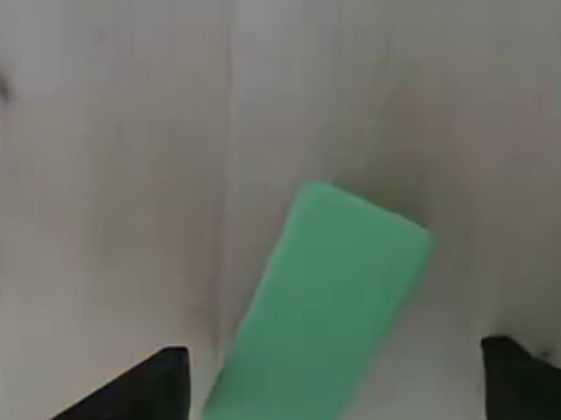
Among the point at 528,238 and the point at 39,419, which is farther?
the point at 39,419

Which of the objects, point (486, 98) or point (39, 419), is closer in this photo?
point (486, 98)

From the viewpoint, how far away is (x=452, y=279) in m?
0.08

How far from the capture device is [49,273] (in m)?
0.10

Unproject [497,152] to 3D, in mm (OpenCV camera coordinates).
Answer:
(26, -7, 78)

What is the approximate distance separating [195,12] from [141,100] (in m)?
0.01

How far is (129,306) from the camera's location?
95mm

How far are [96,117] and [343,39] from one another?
34 millimetres

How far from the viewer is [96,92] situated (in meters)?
0.08

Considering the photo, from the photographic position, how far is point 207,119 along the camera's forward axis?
83 millimetres

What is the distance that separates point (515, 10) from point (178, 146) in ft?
0.14

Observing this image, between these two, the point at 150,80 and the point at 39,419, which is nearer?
the point at 150,80

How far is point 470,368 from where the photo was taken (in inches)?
3.49

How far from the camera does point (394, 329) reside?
89 mm

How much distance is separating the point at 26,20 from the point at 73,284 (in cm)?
3.8

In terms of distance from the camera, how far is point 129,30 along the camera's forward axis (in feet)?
0.26

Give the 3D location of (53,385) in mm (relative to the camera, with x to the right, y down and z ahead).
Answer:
(-38, 30, 103)

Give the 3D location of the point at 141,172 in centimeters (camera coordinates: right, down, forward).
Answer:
(-1.9, -0.5, 8.7)

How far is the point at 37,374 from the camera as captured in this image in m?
0.10
